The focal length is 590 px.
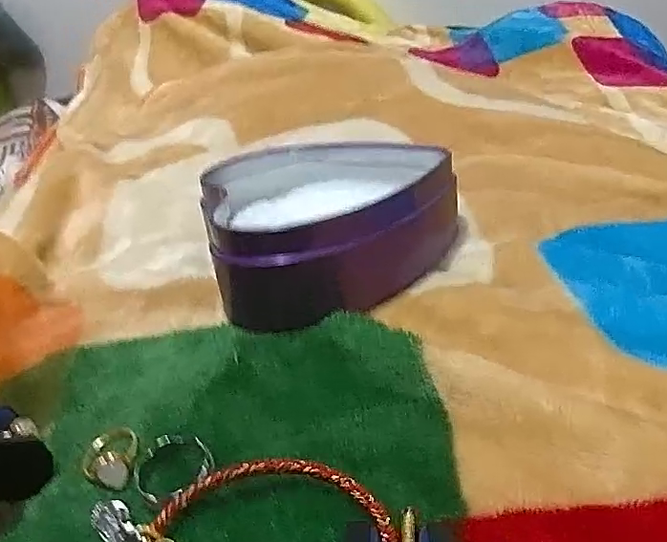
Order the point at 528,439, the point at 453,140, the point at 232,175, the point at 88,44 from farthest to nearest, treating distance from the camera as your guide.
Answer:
the point at 88,44, the point at 453,140, the point at 232,175, the point at 528,439

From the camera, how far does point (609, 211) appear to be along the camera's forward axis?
9.14 inches

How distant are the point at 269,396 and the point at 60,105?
1.071 metres

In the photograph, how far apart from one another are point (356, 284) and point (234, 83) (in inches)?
9.64

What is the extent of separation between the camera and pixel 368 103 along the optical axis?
33.9cm

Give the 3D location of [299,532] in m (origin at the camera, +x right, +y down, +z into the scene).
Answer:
(-0.008, 0.058, 0.123)

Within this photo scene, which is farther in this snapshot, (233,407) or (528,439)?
(233,407)

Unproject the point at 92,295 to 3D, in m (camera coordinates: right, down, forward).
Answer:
(-0.098, 0.007, 0.228)

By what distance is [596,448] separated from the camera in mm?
122

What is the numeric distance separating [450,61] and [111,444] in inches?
26.99

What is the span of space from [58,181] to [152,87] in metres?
0.335

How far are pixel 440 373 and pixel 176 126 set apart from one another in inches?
10.89

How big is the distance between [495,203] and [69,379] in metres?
0.183

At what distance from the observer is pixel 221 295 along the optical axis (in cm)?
21.2

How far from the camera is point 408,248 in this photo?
19.6cm

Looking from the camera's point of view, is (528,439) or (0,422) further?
(0,422)

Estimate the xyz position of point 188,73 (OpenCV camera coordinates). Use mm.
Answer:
(-161, -225, 624)

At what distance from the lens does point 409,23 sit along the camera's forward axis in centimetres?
142.1

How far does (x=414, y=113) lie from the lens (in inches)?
12.95

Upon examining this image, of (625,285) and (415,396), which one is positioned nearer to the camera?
(415,396)

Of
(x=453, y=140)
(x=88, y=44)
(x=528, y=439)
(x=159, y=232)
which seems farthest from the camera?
(x=88, y=44)

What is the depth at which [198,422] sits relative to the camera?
0.157m

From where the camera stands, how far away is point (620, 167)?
0.891 ft
